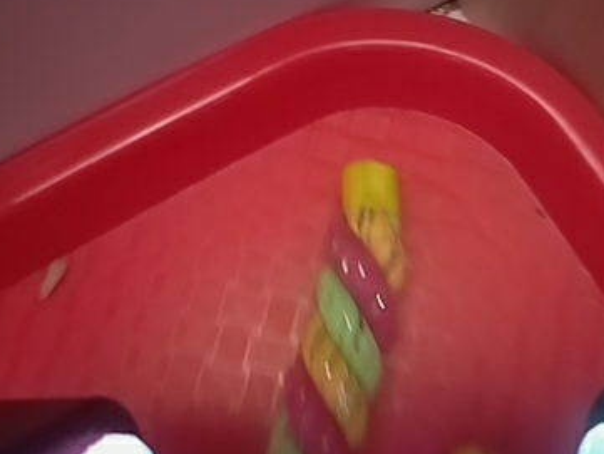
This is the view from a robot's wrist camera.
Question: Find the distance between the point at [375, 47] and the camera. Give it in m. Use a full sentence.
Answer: In camera coordinates, the point at [375, 47] has a depth of 0.126 meters.

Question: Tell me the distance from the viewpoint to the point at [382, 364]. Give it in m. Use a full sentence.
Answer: The point at [382, 364] appears at a camera distance of 0.116 meters.

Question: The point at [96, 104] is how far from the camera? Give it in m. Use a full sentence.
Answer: In camera coordinates, the point at [96, 104] has a depth of 0.120 meters.

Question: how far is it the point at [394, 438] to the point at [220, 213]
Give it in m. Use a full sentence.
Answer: The vector from the point at [394, 438] to the point at [220, 213] has a length of 0.062 meters.

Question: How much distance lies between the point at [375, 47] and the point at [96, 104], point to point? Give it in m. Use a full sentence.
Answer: Between the point at [375, 47] and the point at [96, 104], the distance is 0.063 meters.

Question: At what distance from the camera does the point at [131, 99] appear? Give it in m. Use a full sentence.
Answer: From the lens, the point at [131, 99] is about 0.122 meters away.

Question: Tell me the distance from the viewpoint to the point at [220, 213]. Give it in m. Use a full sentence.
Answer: The z-distance from the camera to the point at [220, 213] is 0.128 meters.

